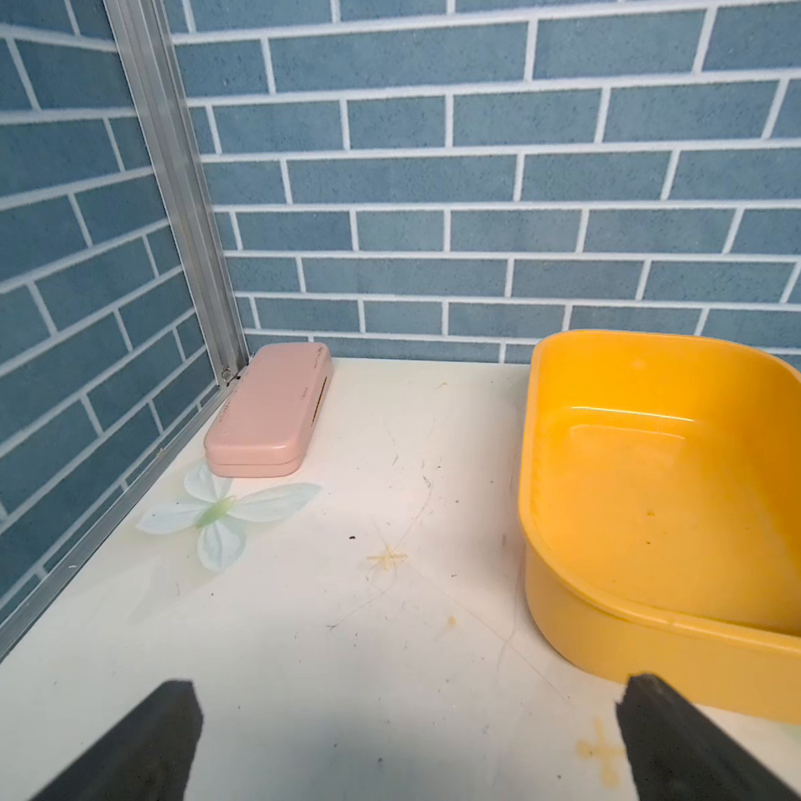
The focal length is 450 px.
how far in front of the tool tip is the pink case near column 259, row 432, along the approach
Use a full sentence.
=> The fingertips would draw level with the pink case near column 259, row 432 after a forward move of 22.6 centimeters.
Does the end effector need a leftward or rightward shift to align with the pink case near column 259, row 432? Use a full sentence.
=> Measured against the claw, the pink case near column 259, row 432 lies left.
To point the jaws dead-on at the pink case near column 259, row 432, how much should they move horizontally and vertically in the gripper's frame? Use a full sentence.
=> The alignment correction needed for the pink case near column 259, row 432 in gripper coordinates is 11.0 centimeters to the left and 6.6 centimeters down.
